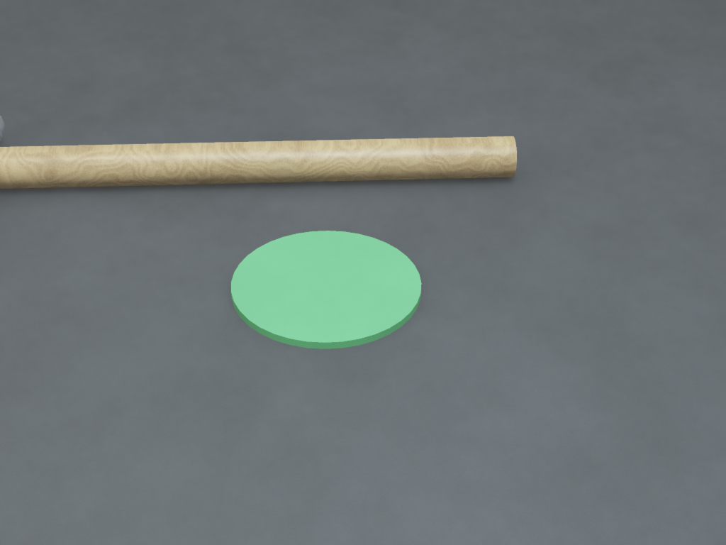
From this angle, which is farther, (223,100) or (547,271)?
(223,100)

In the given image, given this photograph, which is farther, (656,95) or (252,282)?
(656,95)

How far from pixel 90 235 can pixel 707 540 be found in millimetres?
366

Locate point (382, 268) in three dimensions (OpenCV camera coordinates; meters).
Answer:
(0.010, -0.002, 0.608)

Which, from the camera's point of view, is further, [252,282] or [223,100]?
[223,100]

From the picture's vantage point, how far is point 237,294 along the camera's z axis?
0.587 m

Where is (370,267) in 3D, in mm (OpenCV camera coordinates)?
(4, -2, 608)

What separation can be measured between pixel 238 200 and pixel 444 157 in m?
0.124

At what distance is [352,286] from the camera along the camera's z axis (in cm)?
59.4

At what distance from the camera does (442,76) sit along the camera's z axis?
81.0 cm

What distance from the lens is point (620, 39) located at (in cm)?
86.6

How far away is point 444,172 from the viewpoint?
679mm

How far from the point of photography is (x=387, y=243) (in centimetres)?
62.7

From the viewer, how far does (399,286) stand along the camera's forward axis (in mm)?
595

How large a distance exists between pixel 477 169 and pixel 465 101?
0.375 feet

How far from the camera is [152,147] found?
0.669 meters

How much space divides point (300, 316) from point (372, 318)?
0.119ft
